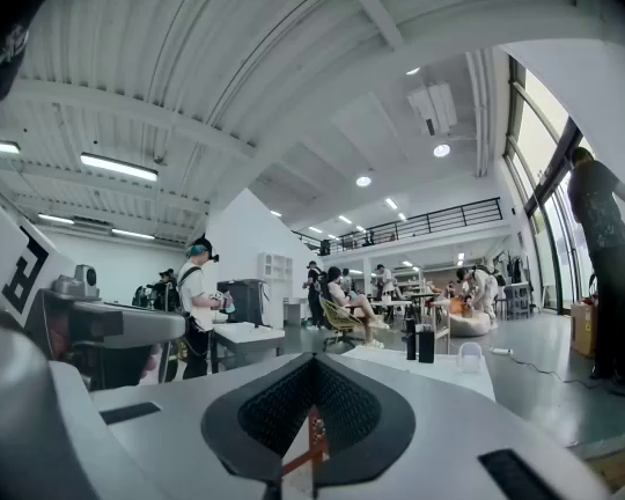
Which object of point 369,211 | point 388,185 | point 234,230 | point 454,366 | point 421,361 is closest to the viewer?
point 454,366

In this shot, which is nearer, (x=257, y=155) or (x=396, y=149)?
(x=257, y=155)

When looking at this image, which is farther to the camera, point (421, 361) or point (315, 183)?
point (315, 183)

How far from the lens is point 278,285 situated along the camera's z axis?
4.524 m

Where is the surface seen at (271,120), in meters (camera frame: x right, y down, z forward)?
(-0.458, -1.439, 1.730)

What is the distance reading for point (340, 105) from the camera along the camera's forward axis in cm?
132.5

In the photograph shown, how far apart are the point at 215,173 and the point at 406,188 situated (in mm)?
6108

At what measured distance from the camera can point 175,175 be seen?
2381 mm

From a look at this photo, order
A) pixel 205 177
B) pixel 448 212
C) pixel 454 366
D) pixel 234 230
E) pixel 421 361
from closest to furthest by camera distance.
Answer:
pixel 454 366
pixel 421 361
pixel 205 177
pixel 234 230
pixel 448 212

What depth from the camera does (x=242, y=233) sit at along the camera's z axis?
4.220m

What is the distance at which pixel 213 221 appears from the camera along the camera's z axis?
309.8 cm

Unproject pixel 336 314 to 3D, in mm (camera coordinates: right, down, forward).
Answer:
(290, 786, 2049)

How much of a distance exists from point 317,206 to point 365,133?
4141 mm

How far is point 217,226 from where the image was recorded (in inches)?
123.85

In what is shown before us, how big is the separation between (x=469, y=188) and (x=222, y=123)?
7.101 m

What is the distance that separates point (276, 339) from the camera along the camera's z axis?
1.198m

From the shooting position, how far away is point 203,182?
8.752ft

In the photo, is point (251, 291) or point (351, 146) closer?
point (251, 291)

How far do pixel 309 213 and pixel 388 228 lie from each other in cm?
388.5

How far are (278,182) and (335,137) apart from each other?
10.471ft

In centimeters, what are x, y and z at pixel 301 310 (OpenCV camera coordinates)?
(-30.3, 162.5, 452.6)

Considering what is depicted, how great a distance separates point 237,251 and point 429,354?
4.122 metres

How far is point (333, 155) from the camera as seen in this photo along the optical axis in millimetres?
5895
